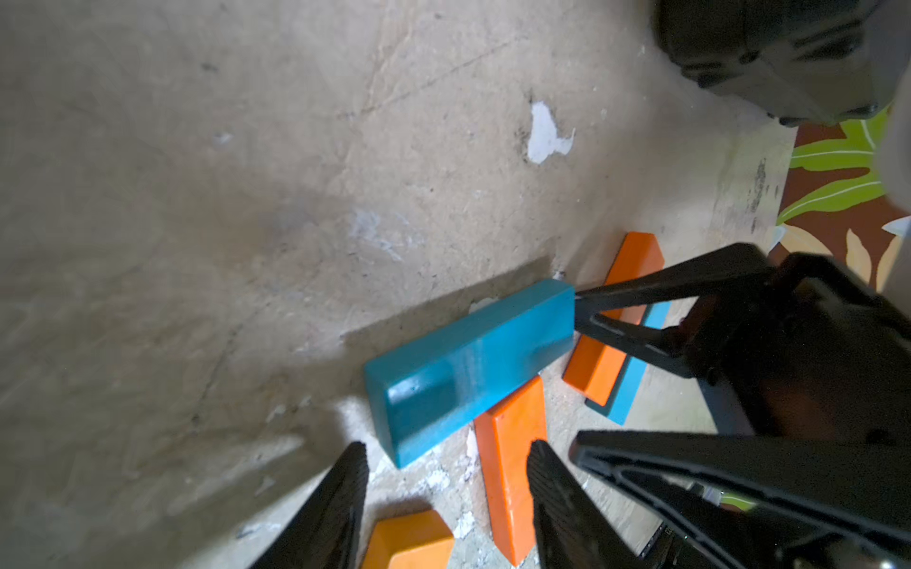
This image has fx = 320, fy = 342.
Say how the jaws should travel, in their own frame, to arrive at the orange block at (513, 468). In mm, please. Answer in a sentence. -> Measured from the fingertips in gripper coordinates, the orange block at (513, 468) lies 26 millimeters right, 39 millimeters down and 24 millimeters forward.
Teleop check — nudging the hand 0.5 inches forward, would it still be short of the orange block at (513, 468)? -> Yes
